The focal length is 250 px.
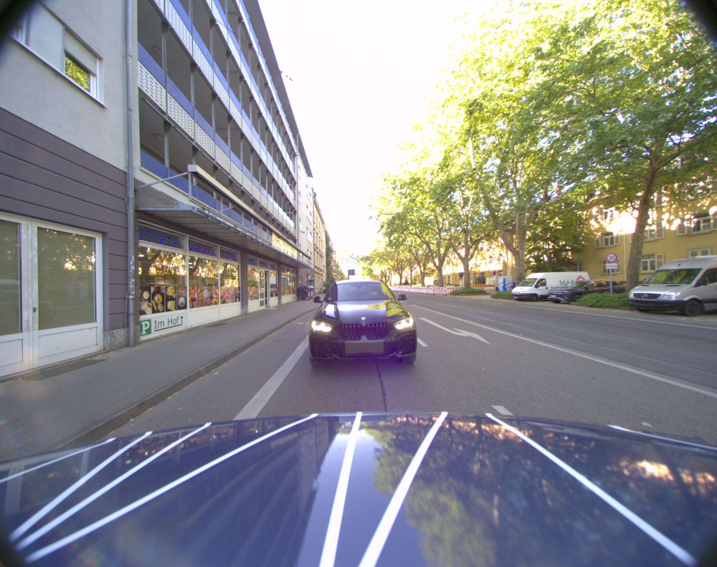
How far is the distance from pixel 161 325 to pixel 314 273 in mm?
29187

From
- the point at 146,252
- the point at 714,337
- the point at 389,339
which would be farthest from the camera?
the point at 714,337

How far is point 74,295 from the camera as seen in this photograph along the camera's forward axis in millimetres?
4738

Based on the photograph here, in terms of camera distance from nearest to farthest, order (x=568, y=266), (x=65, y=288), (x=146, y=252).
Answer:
(x=65, y=288), (x=146, y=252), (x=568, y=266)

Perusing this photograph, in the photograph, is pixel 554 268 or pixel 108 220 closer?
pixel 108 220

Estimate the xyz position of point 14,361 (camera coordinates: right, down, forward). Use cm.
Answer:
(-523, 113, 381)

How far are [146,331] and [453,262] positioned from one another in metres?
67.6

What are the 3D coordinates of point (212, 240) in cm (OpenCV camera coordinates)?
(-527, -164, 901)

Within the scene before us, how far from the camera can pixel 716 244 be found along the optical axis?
19.2 m

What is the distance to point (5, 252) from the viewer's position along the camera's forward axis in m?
3.78

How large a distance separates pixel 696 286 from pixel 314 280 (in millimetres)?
33336

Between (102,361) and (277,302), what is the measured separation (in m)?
12.9

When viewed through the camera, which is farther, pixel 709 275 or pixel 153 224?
pixel 709 275

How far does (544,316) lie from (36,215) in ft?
52.3

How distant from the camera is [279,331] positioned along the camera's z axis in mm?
9383

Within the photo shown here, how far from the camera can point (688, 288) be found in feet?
35.4

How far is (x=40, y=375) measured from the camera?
4.14m

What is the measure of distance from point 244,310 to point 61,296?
298 inches

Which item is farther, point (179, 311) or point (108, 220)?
point (179, 311)

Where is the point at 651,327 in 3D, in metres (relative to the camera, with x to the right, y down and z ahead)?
(9.97, 1.40, 8.60)

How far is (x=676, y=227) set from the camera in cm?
2146

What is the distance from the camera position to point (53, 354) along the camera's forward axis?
14.3 feet

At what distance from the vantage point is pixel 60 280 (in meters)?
4.51
